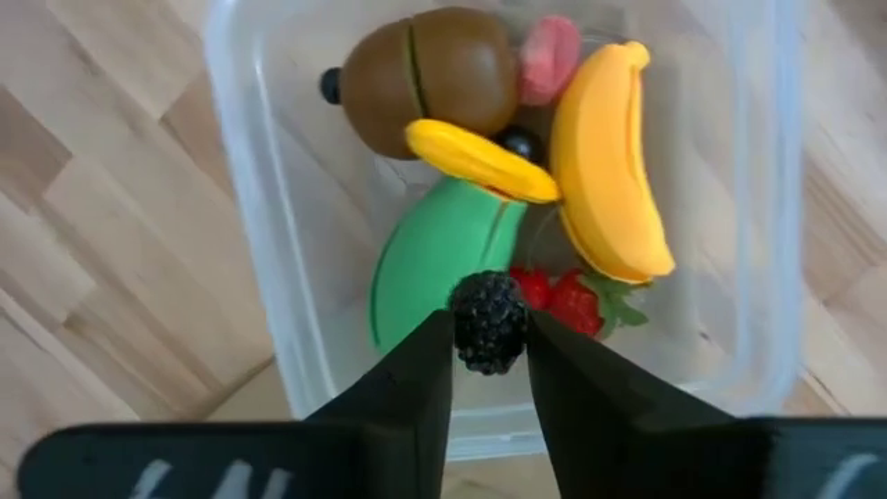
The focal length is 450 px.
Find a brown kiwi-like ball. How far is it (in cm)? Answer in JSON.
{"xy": [380, 101], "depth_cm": 15.8}
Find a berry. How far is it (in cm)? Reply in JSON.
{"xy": [488, 307], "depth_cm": 10.4}
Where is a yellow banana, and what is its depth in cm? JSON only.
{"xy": [611, 219], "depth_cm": 17.3}
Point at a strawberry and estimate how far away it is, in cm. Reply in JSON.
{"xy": [589, 307], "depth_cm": 19.6}
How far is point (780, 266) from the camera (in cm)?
21.0
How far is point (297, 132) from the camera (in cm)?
21.4
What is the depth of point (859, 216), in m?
0.203
